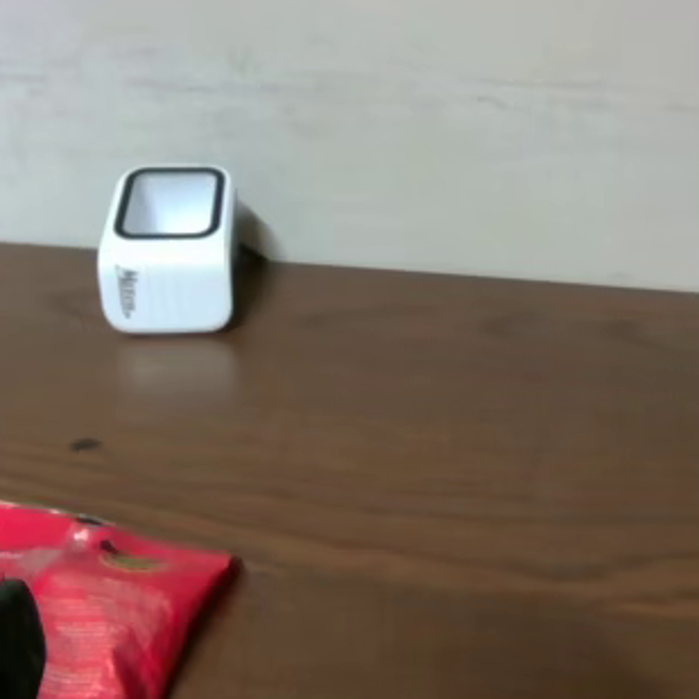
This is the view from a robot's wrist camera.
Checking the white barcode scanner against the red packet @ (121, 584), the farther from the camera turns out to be the white barcode scanner.
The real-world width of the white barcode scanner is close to 8.6 centimetres.
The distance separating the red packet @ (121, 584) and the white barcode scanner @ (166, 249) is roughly 26.6 centimetres.
